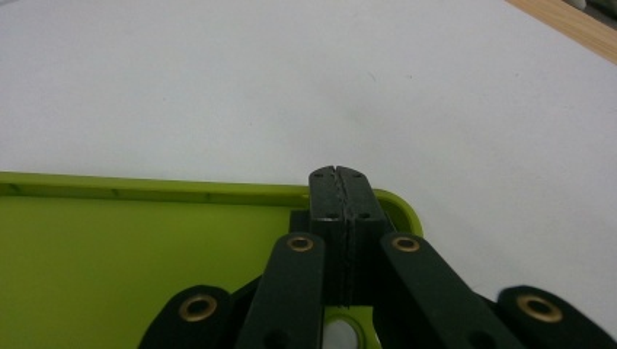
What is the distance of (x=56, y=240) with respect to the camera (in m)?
0.100

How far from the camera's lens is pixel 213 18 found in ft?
0.532

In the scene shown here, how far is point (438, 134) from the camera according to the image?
0.147 meters

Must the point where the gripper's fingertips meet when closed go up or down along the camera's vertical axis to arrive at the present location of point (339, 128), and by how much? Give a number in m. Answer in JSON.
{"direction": "up", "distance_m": 0.029}

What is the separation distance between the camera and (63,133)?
0.391 feet

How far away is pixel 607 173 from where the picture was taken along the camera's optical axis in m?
0.151

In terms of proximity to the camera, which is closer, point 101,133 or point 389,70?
point 101,133

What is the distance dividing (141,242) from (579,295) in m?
0.160

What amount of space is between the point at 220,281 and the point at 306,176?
0.050m

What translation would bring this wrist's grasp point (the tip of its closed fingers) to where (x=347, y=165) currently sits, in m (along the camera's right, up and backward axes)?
(0.008, 0.012, -0.019)

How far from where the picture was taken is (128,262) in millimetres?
100

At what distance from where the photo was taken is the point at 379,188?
0.128 metres

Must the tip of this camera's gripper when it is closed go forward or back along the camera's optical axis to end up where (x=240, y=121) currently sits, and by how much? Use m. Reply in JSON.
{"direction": "forward", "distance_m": 0.022}

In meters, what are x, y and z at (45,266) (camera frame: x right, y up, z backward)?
(-0.080, -0.028, -0.096)

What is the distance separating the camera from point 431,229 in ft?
0.404

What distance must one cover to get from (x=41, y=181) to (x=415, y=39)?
0.184m

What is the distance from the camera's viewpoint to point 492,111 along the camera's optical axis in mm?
160

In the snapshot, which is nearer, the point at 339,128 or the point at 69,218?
the point at 69,218

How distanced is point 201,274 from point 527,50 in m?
0.217

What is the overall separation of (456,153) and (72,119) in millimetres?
161

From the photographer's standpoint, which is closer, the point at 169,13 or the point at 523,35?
the point at 169,13

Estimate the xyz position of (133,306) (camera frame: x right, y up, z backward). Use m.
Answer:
(-0.053, -0.040, -0.095)

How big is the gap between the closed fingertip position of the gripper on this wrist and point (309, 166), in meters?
0.021

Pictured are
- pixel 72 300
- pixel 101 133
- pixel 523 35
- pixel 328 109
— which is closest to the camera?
pixel 72 300

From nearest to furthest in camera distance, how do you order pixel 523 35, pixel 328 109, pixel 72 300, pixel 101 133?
pixel 72 300 → pixel 101 133 → pixel 328 109 → pixel 523 35

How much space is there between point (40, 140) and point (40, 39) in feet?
0.181

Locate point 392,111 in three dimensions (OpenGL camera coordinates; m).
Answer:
(0.040, 0.030, -0.149)
